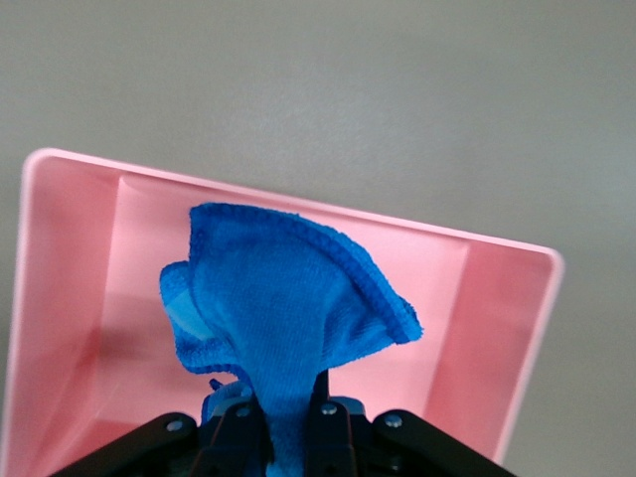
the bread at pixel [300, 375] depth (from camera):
not in frame
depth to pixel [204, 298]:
5.9 in
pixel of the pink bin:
[438, 279]
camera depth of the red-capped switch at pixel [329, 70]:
not found
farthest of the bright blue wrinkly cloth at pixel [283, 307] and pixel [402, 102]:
pixel [402, 102]
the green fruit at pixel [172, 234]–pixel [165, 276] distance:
not in the image
